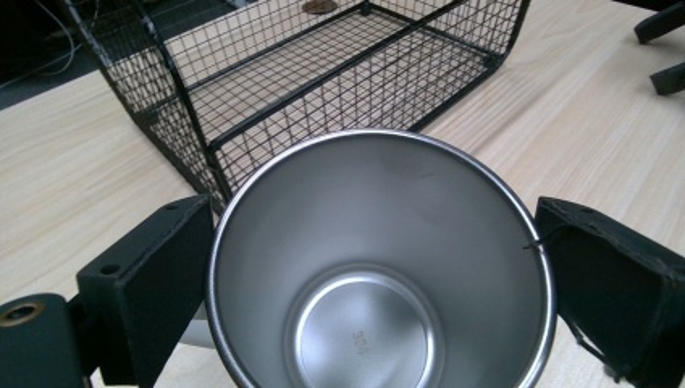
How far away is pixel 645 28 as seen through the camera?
1.221 feet

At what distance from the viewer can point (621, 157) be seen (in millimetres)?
281

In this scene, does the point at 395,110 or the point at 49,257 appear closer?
the point at 49,257

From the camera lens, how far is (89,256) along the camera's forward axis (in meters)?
0.242

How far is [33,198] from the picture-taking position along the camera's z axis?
0.911 feet

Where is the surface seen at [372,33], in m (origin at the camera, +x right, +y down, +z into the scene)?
(0.035, -0.192, 0.417)

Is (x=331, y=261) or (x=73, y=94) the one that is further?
(x=73, y=94)

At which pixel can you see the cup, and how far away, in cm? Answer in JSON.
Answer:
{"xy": [380, 267], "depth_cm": 12.1}

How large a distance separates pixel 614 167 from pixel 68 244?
0.416 meters

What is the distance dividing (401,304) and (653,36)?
455 mm

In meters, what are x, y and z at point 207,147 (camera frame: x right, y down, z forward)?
(-0.063, -0.022, 0.163)

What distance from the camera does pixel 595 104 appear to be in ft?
1.062

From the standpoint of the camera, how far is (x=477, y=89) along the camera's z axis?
344 millimetres

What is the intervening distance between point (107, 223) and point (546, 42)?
47.1 centimetres

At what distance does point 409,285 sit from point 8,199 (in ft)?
1.088

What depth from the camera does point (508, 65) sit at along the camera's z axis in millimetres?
369

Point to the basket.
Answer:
[323,73]

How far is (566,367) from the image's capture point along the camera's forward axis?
0.613 feet

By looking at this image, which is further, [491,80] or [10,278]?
[491,80]
